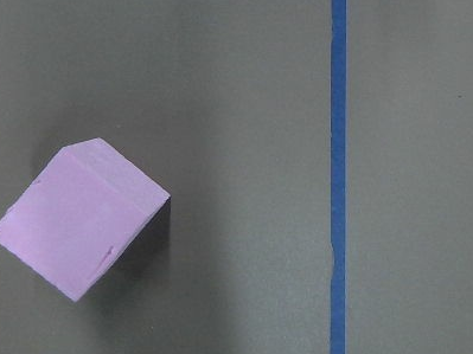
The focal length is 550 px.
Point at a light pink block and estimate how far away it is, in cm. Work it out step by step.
Location: (84, 208)
Edge pixels: (33, 268), (126, 159)
Size in the image = √((126 − 33)² + (268 − 159)²) = 143 px
Real size ≈ 8.0 cm
Distance = focal length × real size / size in the image = 550 × 8.0 / 143 = 30.8 cm
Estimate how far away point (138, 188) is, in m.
0.32
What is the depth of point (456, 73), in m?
0.36
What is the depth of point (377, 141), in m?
0.36
